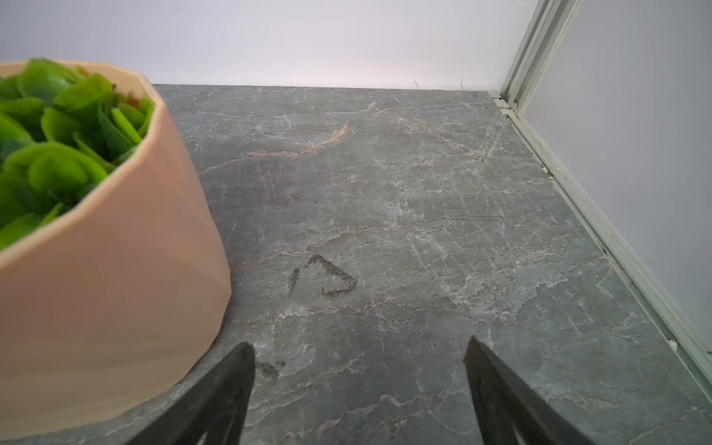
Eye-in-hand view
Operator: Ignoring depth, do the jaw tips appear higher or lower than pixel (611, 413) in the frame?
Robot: higher
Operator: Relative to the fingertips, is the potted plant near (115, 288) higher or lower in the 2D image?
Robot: higher
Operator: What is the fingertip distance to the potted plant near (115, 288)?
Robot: 3.4 inches
